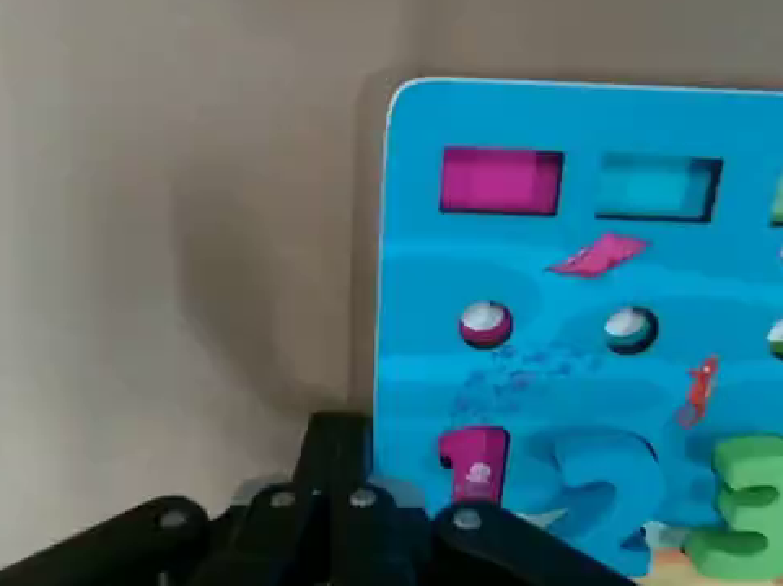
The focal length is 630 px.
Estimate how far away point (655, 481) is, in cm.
14.3
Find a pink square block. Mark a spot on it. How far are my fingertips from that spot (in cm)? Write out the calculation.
Where the fingertips would meet: at (342, 448), depth ≈ 15.6 cm
Pink square block: at (482, 178), depth ≈ 12.9 cm
Ahead = object depth - fingertip depth = 12.9 - 15.6 = -2.7 cm
Right of the fingertips ≈ 3.0 cm
Down from the fingertips ≈ -6.4 cm
Straight-line distance = sqrt(ahead^2 + right^2 + down^2) = sqrt((-2.7)^2 + 3.0^2 + (-6.4)^2) = 7.6 cm
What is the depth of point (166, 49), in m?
0.130
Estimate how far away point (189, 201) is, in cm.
14.0
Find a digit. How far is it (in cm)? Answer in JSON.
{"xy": [772, 482], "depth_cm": 14.1}
